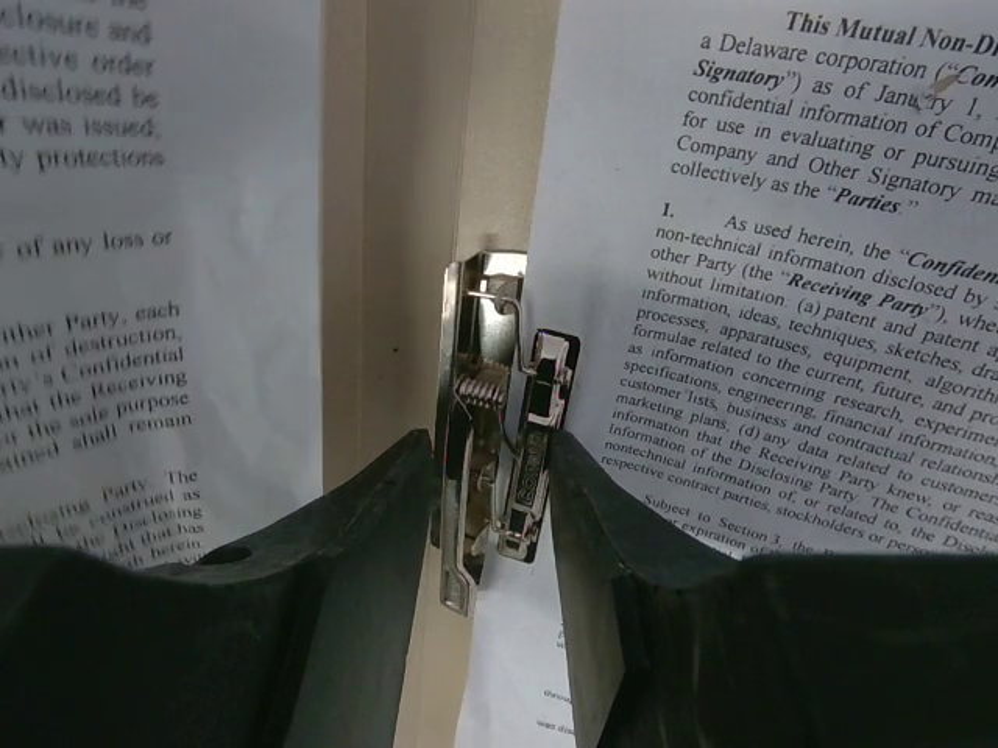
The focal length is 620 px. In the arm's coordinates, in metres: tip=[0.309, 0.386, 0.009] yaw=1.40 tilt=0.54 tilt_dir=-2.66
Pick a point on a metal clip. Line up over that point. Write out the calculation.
Metal clip: pixel (484, 287)
Going straight down, the gripper lands at: (489, 447)
Gap right in the image ≈ 0.001 m
Gap up in the image ≈ 0.041 m
Image right, in the arm's axes = (cos(yaw), sin(yaw)) = (cos(1.40), sin(1.40)) = (0.170, 0.985)
Image up, in the arm's axes = (-sin(yaw), cos(yaw)) = (-0.985, 0.170)
Move = gap right × image right + gap up × image up = 0.001 × (0.170, 0.985) + 0.041 × (-0.985, 0.170) = (-0.040, 0.008) m
Target = tip + move = (0.309, 0.386) + (-0.040, 0.008) = (0.269, 0.394) m
Length of the move = √((-0.040)² + 0.008²) = 0.041 m
Lined up before the move (within 0.02 m)? 0.041 ≥ 0.02, so no
